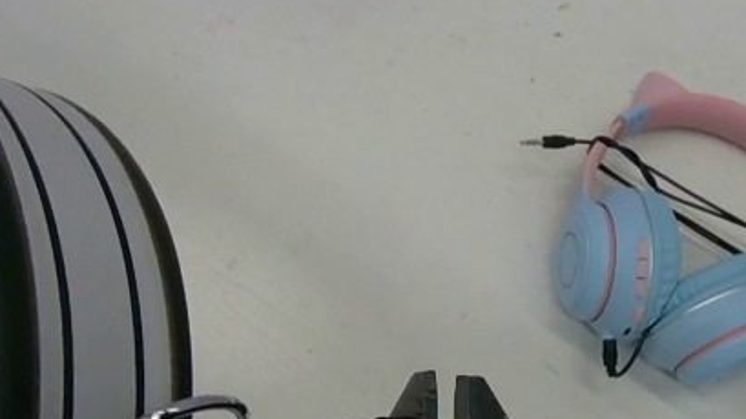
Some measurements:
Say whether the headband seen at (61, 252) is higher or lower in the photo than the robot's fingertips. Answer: Higher.
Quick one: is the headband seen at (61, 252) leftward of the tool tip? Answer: Yes.
